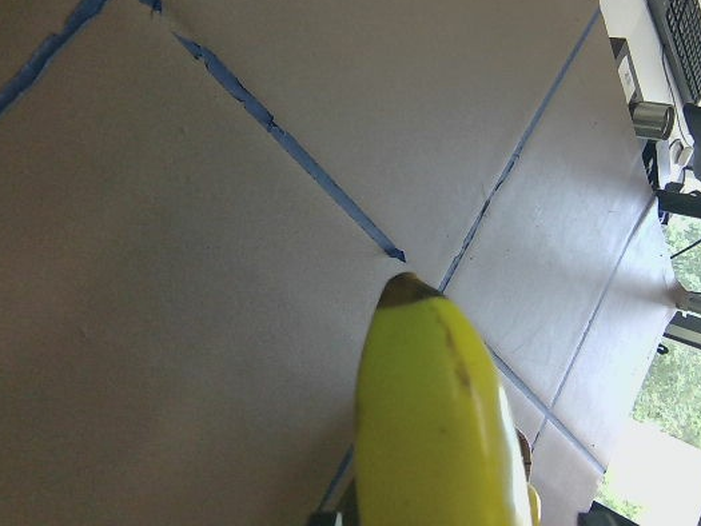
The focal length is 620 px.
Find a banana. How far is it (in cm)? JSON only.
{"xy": [438, 462], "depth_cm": 12.2}
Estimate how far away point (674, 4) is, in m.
1.148
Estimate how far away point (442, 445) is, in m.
0.124
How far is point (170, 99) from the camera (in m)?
0.350
